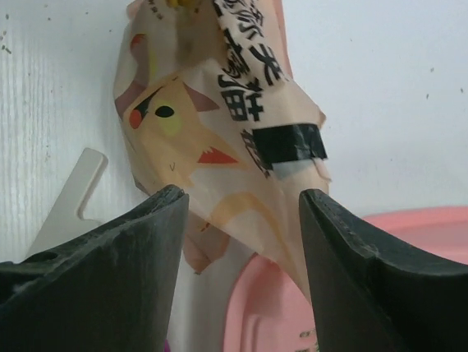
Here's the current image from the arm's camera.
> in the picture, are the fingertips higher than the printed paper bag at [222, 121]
No.
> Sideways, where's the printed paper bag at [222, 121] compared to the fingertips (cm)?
Should be 1.1 cm to the left.
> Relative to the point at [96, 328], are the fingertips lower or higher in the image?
In the image, the fingertips appear higher than the point at [96, 328].
